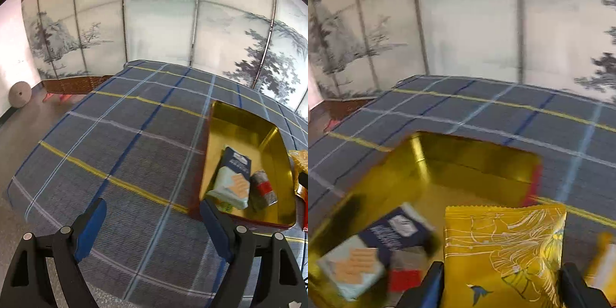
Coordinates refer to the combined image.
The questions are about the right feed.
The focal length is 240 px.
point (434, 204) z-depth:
27cm
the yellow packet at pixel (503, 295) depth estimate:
8cm
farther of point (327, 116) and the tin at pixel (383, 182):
Point (327, 116)
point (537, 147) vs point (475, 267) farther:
Point (537, 147)
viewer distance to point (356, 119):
52cm
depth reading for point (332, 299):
18cm
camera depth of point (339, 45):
142cm
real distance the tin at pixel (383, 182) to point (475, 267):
21cm
